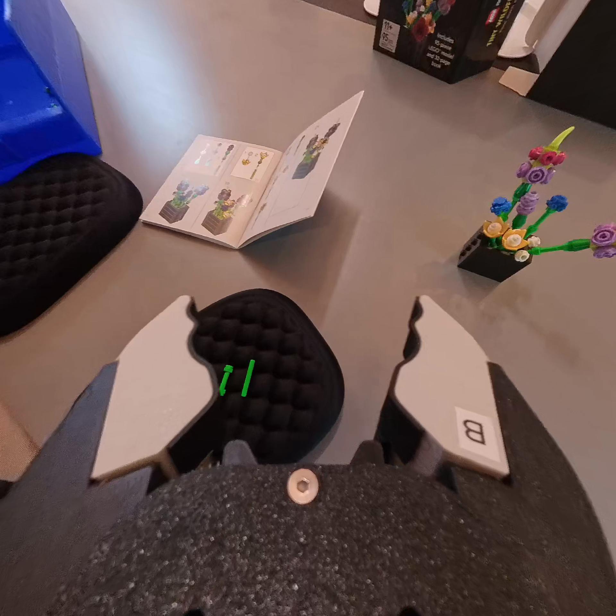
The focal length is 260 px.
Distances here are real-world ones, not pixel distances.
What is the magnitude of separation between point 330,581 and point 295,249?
0.698 ft

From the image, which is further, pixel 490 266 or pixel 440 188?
pixel 440 188

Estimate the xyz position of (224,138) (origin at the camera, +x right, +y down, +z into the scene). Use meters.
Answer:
(-0.091, -0.184, 0.280)

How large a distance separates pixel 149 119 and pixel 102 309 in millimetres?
230

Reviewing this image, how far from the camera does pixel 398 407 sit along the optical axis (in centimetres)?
6.9

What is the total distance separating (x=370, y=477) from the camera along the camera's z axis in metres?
0.05

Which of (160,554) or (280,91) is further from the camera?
(280,91)

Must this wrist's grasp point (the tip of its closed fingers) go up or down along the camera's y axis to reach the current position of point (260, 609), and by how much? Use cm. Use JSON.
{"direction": "down", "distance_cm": 5.1}

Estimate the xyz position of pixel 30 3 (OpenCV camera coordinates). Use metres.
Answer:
(-0.248, -0.273, 0.231)

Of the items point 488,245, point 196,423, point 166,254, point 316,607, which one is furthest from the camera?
point 166,254

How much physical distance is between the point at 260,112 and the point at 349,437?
341 mm

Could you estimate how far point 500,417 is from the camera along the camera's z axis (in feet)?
0.22

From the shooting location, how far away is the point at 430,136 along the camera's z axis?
268 mm

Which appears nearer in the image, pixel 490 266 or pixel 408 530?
pixel 408 530

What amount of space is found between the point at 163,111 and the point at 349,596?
41.2 cm

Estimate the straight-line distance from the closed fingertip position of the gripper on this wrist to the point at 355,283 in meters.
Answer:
0.08

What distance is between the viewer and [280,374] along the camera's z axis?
175 mm

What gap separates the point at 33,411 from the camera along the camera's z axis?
19.0cm

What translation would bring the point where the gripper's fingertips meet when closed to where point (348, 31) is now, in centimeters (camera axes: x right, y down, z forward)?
(5.4, -35.3, 19.3)

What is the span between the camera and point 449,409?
0.227ft

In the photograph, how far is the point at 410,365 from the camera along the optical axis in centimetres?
8.3

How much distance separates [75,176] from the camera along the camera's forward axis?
243mm

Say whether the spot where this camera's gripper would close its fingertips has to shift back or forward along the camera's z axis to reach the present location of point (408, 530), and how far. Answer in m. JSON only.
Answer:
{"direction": "back", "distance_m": 0.100}

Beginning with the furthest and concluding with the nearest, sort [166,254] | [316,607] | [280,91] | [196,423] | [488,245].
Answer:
[280,91] → [166,254] → [488,245] → [196,423] → [316,607]

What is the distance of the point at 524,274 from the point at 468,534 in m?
0.23

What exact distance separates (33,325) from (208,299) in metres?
0.14

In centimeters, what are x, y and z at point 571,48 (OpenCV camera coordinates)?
(23.9, -23.6, 23.5)
